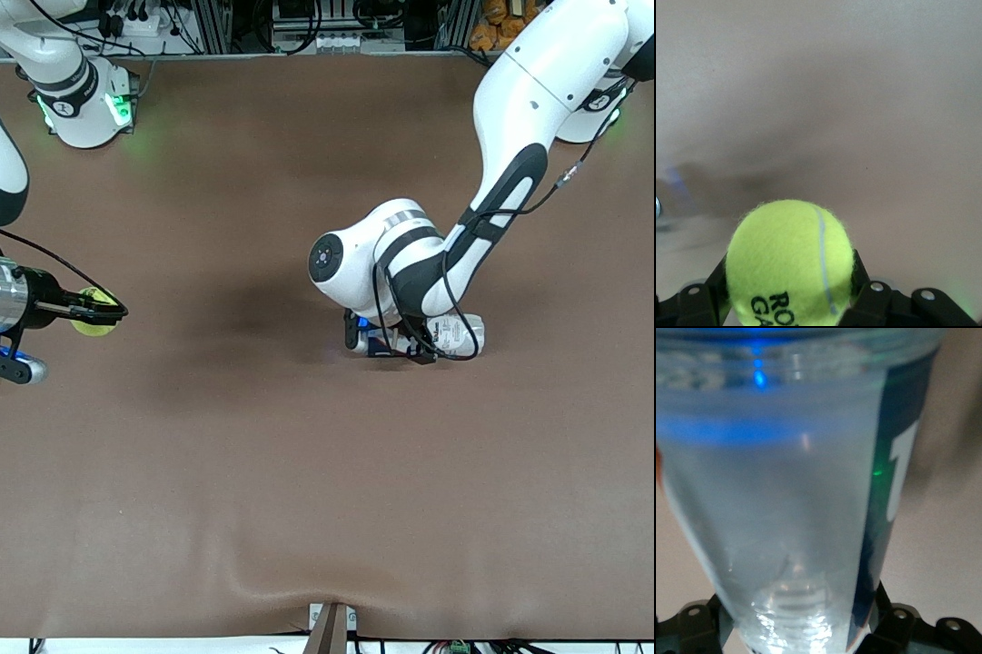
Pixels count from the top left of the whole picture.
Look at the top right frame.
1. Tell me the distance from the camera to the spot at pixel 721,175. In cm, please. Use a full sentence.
From the look of it, the spot at pixel 721,175 is 44.8 cm from the camera.
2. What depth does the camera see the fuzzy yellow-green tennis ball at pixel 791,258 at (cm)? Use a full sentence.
The fuzzy yellow-green tennis ball at pixel 791,258 is at a depth of 10.6 cm.
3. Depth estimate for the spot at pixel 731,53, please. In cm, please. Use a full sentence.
Seen from the camera, the spot at pixel 731,53 lies at a depth of 35.5 cm.
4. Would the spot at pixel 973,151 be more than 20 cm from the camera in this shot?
yes
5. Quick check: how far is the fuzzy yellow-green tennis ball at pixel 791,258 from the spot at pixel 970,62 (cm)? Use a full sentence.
The 3D distance between the fuzzy yellow-green tennis ball at pixel 791,258 and the spot at pixel 970,62 comes to 34.0 cm.
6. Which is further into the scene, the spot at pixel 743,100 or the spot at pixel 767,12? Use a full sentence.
Between the spot at pixel 743,100 and the spot at pixel 767,12, the more distant from the lens is the spot at pixel 743,100.
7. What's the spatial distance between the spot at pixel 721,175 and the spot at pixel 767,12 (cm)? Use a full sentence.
The segment joining the spot at pixel 721,175 and the spot at pixel 767,12 has a length of 26.5 cm.
